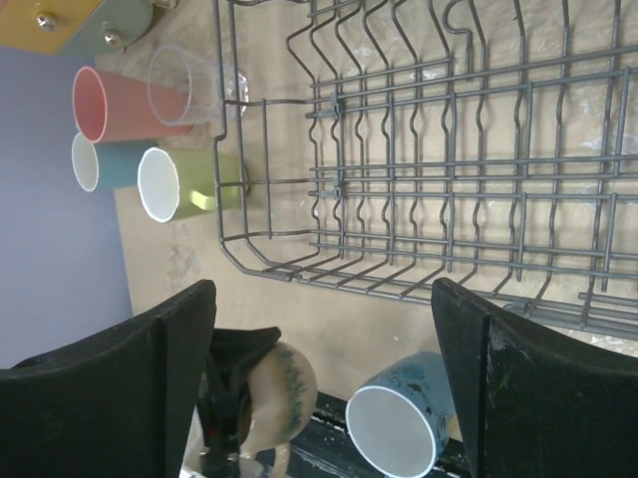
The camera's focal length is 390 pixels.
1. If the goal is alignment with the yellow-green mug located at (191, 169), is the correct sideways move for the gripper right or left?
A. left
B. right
A.
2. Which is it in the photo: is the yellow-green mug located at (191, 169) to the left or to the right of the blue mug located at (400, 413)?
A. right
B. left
B.
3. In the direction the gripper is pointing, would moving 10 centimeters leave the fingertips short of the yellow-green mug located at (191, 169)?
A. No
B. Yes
B.
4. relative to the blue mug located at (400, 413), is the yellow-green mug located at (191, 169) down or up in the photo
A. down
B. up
B.
